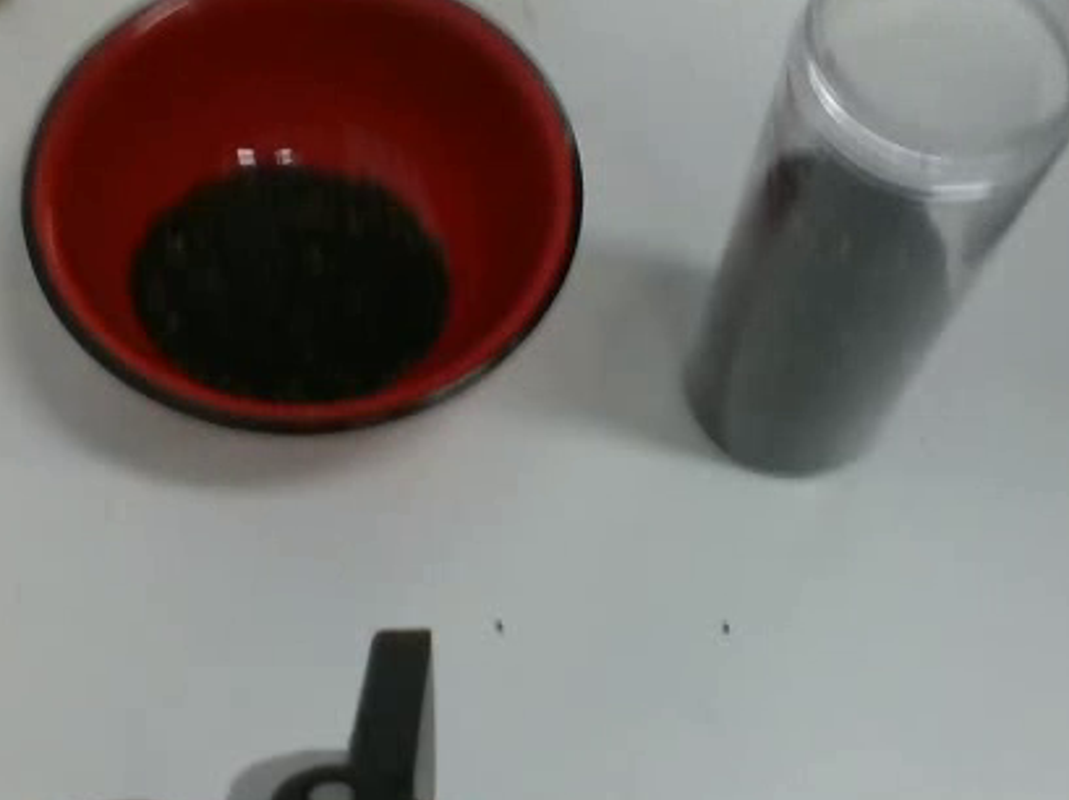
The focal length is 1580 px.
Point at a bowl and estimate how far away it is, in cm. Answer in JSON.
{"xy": [307, 192], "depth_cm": 50.3}
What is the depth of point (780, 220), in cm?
37.7
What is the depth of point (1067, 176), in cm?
53.0
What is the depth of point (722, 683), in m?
0.460
